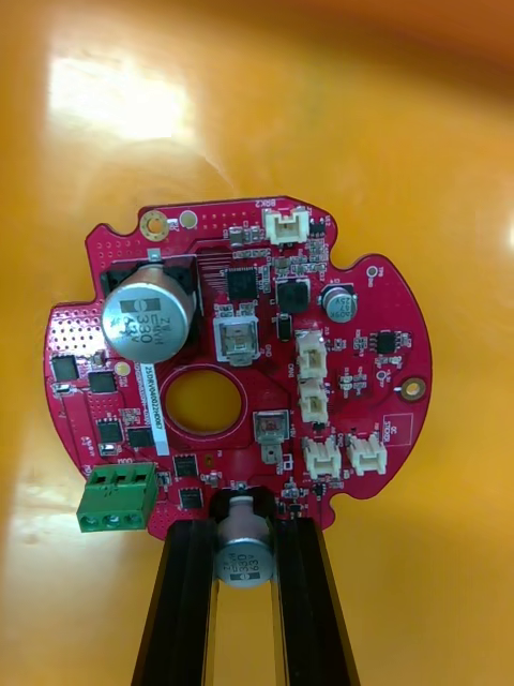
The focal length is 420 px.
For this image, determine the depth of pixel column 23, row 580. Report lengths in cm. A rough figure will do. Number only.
12
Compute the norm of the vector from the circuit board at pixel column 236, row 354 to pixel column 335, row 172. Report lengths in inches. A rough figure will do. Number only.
2
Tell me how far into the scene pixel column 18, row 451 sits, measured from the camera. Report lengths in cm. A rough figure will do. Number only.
11
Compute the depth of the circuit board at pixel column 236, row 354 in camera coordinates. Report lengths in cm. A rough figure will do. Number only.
10
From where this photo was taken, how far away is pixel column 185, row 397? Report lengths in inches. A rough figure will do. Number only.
4
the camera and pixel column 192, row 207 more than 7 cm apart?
Yep
